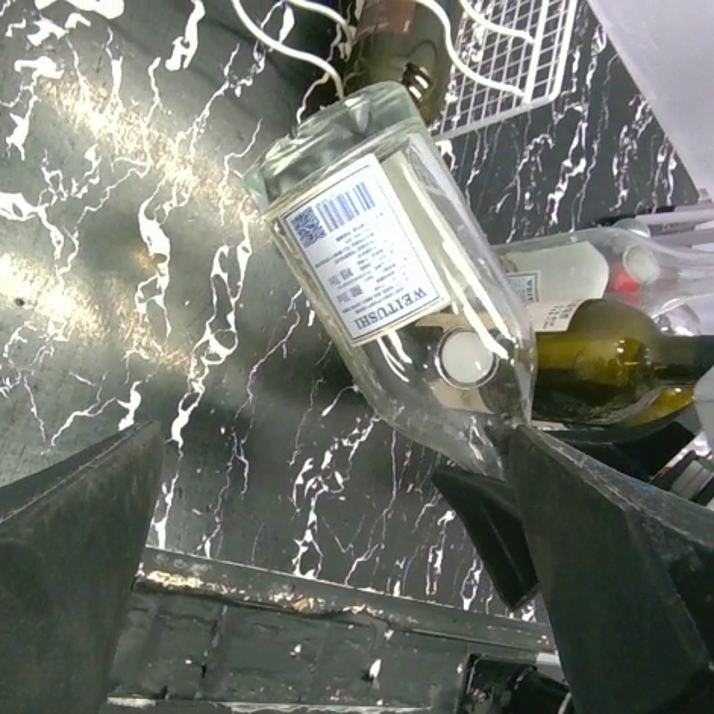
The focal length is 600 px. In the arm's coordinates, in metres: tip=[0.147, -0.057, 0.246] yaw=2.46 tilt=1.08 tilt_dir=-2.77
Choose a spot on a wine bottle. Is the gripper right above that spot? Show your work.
Wine bottle: at (605, 360)
Where the gripper would land: (50, 399)
Error right in the picture ≈ 0.228 m
Error up in the picture ≈ 0.023 m
Picture right, in the arm's axes = (cos(yaw), sin(yaw)) = (cos(2.46), sin(2.46)) = (-0.777, 0.630)
Picture up, in the arm's axes = (-sin(yaw), cos(yaw)) = (-0.630, -0.777)
Move = error right × picture right + error up × picture up = 0.228 × (-0.777, 0.630) + 0.023 × (-0.630, -0.777) = (-0.192, 0.126) m
New position = tip + move = (0.147, -0.057) + (-0.192, 0.126) = (-0.045, 0.069) m
Length of the move = √((-0.192)² + 0.126²) = 0.230 m
Lined up (within 0.02 m)? 0.230 ≥ 0.02, so no
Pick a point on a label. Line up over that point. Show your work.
Label: at (357, 197)
Where the gripper would land: (50, 399)
Error right in the picture ≈ 0.060 m
Error up in the picture ≈ 0.085 m
Picture right, in the arm's axes = (cos(yaw), sin(yaw)) = (cos(2.46), sin(2.46)) = (-0.777, 0.630)
Picture up, in the arm's axes = (-sin(yaw), cos(yaw)) = (-0.630, -0.777)
Move = error right × picture right + error up × picture up = 0.060 × (-0.777, 0.630) + 0.085 × (-0.630, -0.777) = (-0.100, -0.028) m
New position = tip + move = (0.147, -0.057) + (-0.100, -0.028) = (0.047, -0.085) m
Length of the move = √((-0.100)² + (-0.028)²) = 0.104 m
Lined up before the move (within 0.02 m)? 0.104 ≥ 0.02, so no
